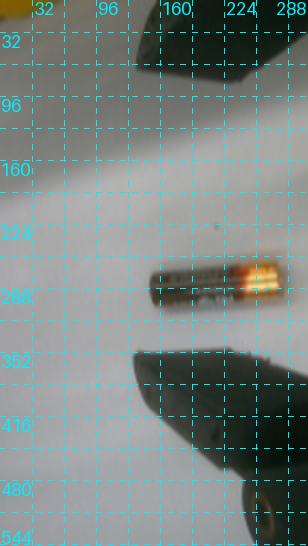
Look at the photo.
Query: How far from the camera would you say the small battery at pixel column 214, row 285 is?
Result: about 179 millimetres
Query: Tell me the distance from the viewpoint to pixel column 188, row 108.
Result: about 200 millimetres
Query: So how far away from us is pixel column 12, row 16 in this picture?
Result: about 230 millimetres
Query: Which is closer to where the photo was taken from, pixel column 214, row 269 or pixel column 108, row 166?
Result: pixel column 214, row 269
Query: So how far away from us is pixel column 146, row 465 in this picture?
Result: about 192 millimetres
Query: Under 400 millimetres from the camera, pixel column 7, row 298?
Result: yes
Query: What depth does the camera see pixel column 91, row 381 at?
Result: about 203 millimetres
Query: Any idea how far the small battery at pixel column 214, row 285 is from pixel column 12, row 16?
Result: about 169 millimetres
